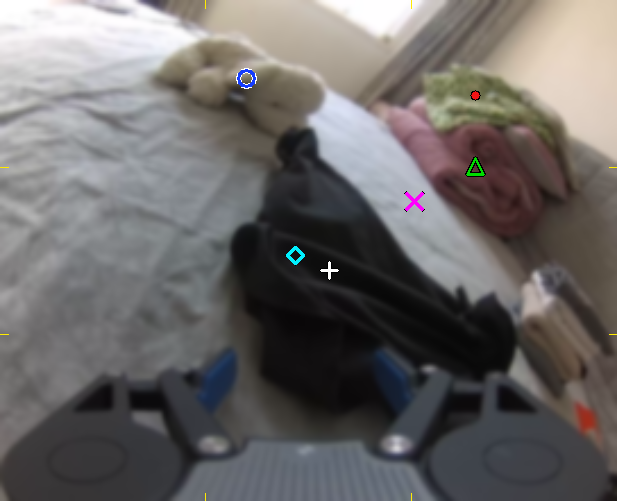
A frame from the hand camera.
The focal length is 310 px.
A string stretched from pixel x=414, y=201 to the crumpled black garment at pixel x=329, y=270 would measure 480 millimeters.
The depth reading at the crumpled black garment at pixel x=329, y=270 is 228 millimeters.
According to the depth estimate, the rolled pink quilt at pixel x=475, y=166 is 909 millimeters from the camera.
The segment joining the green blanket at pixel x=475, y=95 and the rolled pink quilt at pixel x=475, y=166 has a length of 348 millimeters.
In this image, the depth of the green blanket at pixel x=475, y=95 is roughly 981 millimeters.
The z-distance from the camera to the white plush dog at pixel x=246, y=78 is 392 millimeters.
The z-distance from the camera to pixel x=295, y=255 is 221 millimeters.
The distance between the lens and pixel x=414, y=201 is 640 millimeters.
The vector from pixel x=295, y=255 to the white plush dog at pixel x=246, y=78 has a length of 314 millimeters.
